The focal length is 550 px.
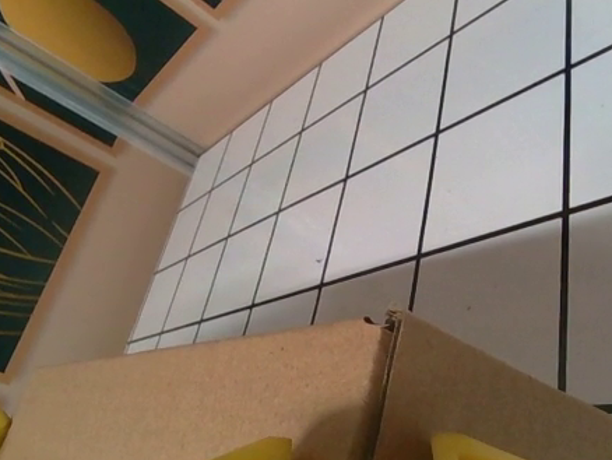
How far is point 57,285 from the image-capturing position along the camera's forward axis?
763mm

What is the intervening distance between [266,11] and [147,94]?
10.55 inches

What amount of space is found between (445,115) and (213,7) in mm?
384

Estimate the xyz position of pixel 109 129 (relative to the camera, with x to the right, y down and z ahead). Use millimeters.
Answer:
(-291, -149, 860)

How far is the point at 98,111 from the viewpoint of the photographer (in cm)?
84.6

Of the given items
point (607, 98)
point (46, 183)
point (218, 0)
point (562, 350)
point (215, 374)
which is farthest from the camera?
point (46, 183)

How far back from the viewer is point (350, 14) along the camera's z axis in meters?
0.618

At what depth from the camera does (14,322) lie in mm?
723

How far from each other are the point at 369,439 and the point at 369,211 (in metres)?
0.337

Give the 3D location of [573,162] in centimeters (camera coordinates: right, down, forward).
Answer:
(14.0, -3.5, 28.1)

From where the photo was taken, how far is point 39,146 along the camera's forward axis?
803mm

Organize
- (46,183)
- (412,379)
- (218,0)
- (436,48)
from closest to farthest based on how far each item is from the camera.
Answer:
(412,379) < (436,48) < (218,0) < (46,183)

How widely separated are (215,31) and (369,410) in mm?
677

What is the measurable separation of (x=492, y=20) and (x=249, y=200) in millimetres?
317

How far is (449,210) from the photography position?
1.123 feet

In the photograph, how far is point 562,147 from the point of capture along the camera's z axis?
0.958ft

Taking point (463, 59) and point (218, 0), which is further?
point (218, 0)

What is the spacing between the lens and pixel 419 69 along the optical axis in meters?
0.453

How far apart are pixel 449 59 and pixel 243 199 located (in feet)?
0.956

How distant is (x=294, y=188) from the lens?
54.1 cm

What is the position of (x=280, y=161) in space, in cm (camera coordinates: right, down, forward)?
(-2.6, -7.2, 60.0)

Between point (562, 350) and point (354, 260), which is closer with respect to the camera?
point (562, 350)

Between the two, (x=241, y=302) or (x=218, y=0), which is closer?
(x=241, y=302)
